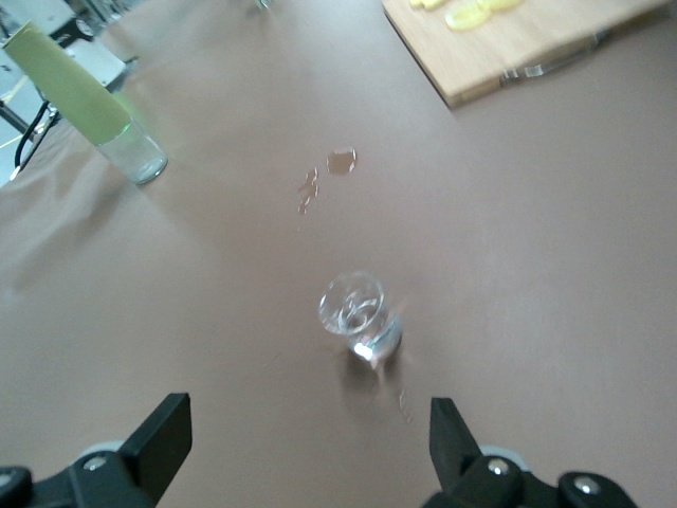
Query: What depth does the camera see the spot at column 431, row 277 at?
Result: Approximately 346mm.
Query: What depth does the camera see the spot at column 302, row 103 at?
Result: Approximately 609mm.
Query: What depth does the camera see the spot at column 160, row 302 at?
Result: Approximately 461mm.
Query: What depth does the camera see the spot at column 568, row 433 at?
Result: Approximately 245mm.
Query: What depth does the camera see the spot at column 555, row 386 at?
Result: Approximately 262mm.
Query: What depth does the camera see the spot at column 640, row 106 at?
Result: Approximately 369mm.
